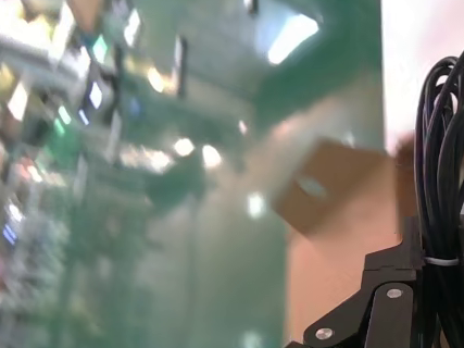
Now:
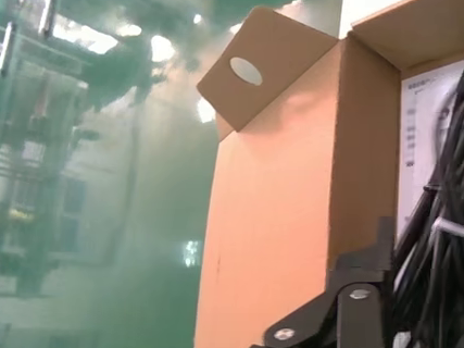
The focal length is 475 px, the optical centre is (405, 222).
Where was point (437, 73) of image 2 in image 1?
out of view
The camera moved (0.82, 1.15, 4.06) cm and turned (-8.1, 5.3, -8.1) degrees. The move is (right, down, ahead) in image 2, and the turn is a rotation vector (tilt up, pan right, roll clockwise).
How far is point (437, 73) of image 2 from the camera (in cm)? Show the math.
In image 1: out of view, so can't triangulate
Depth by eye ≈ 29.8 cm
